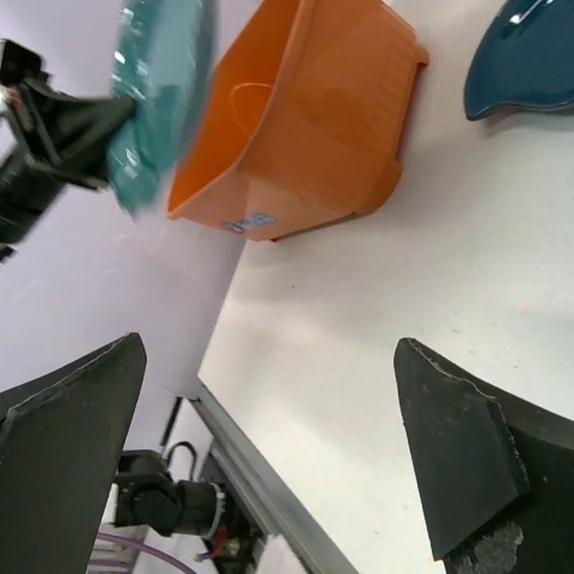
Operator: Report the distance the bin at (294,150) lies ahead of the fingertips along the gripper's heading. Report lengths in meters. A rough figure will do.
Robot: Still 0.30 m.
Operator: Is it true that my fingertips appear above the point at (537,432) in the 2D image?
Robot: Yes.
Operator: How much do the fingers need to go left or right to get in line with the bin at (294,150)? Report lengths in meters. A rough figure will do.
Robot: 0.01 m to the right to line up with the bin at (294,150).
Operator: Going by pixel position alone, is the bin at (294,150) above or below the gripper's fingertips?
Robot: In the image, the bin at (294,150) is above the gripper's fingertips.
